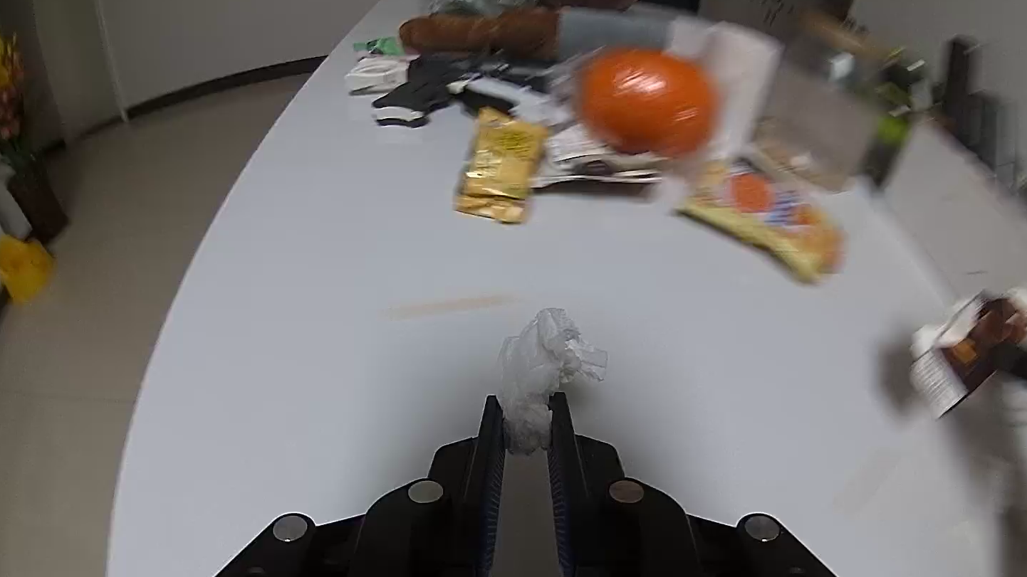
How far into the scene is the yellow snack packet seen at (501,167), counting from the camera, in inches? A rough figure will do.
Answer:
9 inches
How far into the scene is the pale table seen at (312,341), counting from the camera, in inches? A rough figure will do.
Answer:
7 inches
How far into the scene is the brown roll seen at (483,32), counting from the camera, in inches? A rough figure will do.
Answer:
13 inches
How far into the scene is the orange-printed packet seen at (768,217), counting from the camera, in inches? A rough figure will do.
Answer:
10 inches
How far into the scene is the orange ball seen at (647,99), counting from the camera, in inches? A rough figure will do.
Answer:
10 inches
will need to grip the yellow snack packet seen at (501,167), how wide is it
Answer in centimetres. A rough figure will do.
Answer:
4 centimetres
